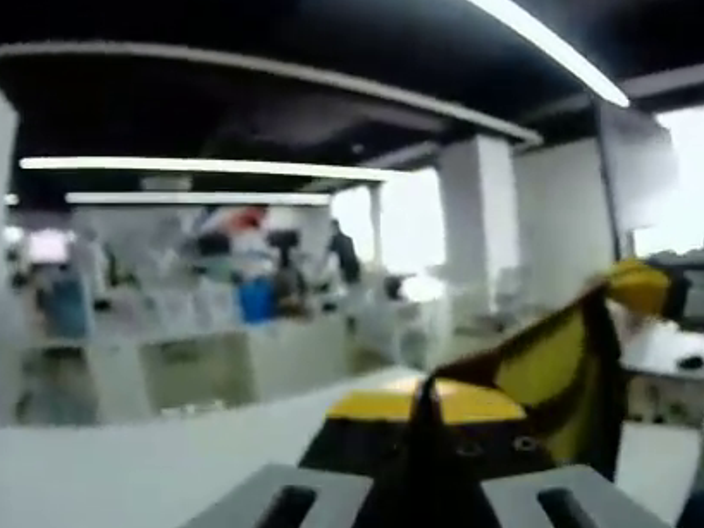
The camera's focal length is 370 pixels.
Between pixel (226, 155) and pixel (214, 83), which is at greater depth? Answer: Pixel (226, 155) is deeper.
Distance between pixel (496, 109) and pixel (432, 183) please Answer: About 1.84 m.
Depth estimate for pixel (217, 221), please. Answer: I'd say 6.19 m.
Tell which is farther away: pixel (407, 54) or pixel (432, 183). Answer: Pixel (432, 183) is farther.
Calculate the distance from pixel (214, 83) to pixel (217, 221). Answer: 3.44 m or so.
If you measured from the camera, how much farther would pixel (496, 109) be than pixel (687, 379)? Answer: Something like 3.29 m.
How far would I have to move to get from pixel (687, 379) to pixel (226, 155) in a straight line? Answer: Around 5.45 m, point to point.
